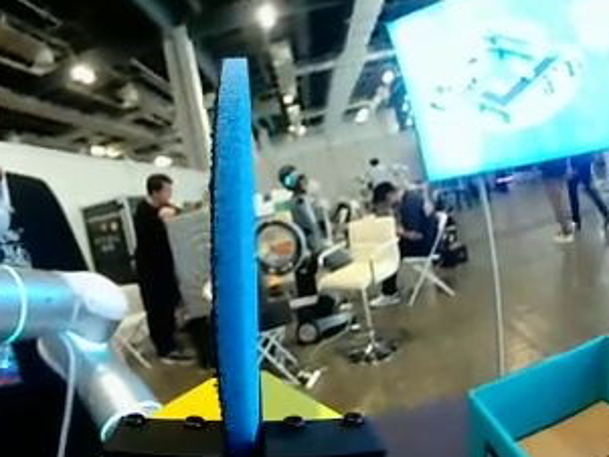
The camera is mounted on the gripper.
1. Depth of the spot at (391, 387) from the viewer?
2.47 m
2. How much is the distance from the spot at (98, 138) to the spot at (134, 352)?
4.12 m
3. How far does the spot at (338, 37) sit from the spot at (516, 142)?
5.99 m
4. Q: distance between the spot at (330, 369) and the spot at (391, 387)?
0.58 m
5. From where this photo was taken, how far away is the spot at (330, 369)?
2.93 m
6. Is the spot at (134, 352) further back in the scene than the spot at (508, 35)?
yes
